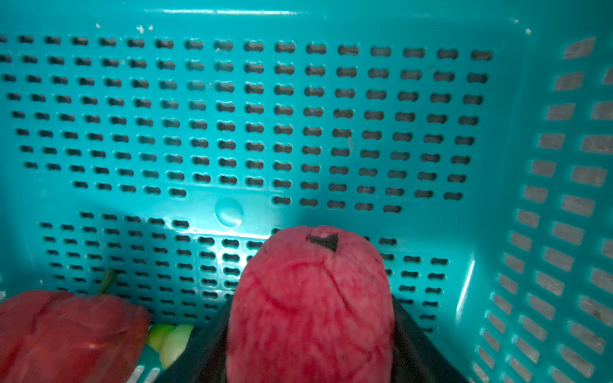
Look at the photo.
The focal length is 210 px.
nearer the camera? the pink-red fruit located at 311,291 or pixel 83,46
The pink-red fruit located at 311,291.
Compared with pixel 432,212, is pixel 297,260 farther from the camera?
No.
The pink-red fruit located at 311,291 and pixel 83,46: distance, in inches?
6.2 inches.
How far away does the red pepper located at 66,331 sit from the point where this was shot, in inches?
3.9 inches.
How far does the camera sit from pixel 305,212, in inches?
4.8 inches.
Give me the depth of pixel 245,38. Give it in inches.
4.1 inches.
